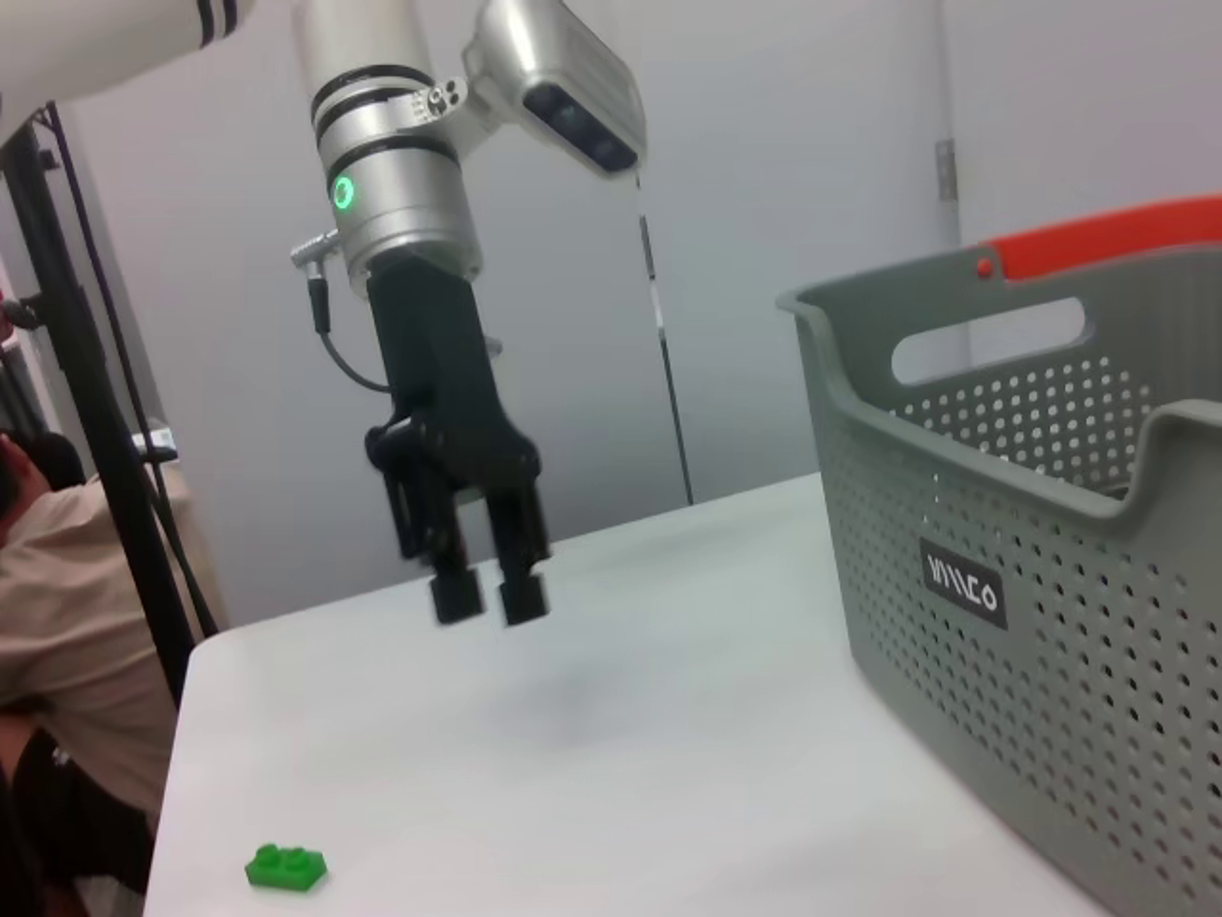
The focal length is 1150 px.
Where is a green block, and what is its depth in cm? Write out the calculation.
Pixel: (287, 870)
Opposite edges: (249, 863), (327, 873)
Apparent span = √((327 - 249)² + (873 - 863)²) = 79 px
Actual span ≈ 3.4 cm
Distance from the camera = focal length × actual span / apparent span = 1150 × 3.4 / 79 = 49.5 cm
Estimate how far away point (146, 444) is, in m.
1.16
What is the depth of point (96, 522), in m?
1.35
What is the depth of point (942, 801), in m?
0.48
